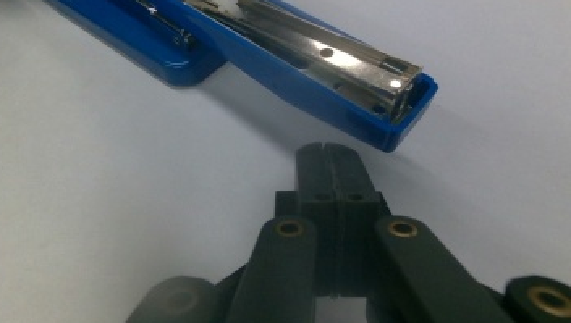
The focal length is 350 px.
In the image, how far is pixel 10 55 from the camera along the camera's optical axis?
0.505ft

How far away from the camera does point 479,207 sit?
0.385 feet

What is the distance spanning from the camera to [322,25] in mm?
110

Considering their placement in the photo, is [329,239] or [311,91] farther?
[311,91]

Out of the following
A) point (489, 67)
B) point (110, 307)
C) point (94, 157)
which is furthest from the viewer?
point (489, 67)

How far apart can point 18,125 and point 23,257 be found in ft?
0.179

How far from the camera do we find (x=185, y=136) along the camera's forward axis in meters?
0.132

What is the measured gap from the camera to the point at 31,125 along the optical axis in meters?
0.136

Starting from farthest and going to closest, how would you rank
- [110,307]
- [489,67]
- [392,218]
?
[489,67]
[110,307]
[392,218]

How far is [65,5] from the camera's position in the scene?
0.519 feet

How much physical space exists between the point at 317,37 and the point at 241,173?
0.052 m

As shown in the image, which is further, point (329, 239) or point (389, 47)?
point (389, 47)

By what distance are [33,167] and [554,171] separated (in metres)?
0.187

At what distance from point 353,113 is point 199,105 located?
0.068 metres

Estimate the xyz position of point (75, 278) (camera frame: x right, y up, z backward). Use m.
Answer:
(-0.063, -0.035, -0.108)

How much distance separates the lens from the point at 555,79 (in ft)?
0.477

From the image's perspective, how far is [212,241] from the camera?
0.113 metres

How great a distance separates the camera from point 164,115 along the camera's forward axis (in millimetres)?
137

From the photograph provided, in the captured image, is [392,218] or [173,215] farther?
[173,215]

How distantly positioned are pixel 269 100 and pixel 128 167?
58mm

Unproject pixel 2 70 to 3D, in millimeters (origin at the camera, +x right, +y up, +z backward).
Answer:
(-121, 39, -150)

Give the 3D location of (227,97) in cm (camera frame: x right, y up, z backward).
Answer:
(-2.3, 2.6, -14.2)

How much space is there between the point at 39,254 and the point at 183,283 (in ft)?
0.264
